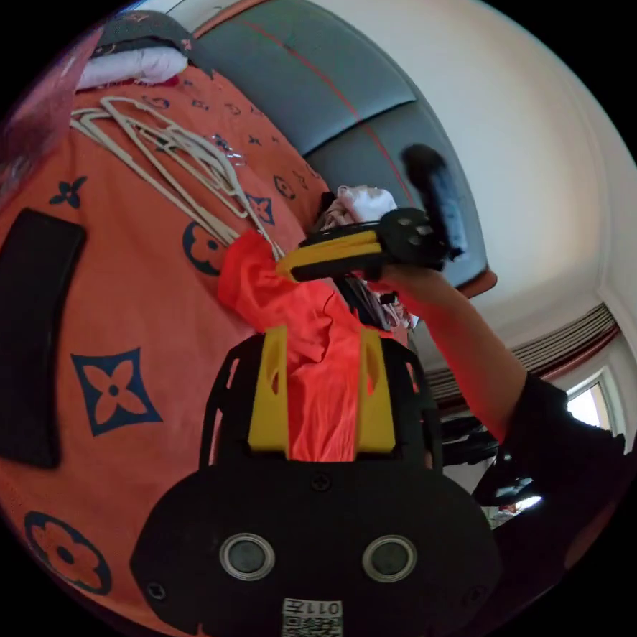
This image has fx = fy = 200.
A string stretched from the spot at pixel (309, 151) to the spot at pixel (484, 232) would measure 901 mm.
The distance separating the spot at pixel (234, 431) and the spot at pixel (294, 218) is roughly 336 mm.
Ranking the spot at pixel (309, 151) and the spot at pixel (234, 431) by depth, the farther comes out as the spot at pixel (309, 151).
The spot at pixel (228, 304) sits 163 mm from the camera.
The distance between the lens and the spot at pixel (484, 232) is 769 mm.
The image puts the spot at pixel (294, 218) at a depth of 322 mm.
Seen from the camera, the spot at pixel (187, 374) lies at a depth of 118 mm.
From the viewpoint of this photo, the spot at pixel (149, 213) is 119 mm away.
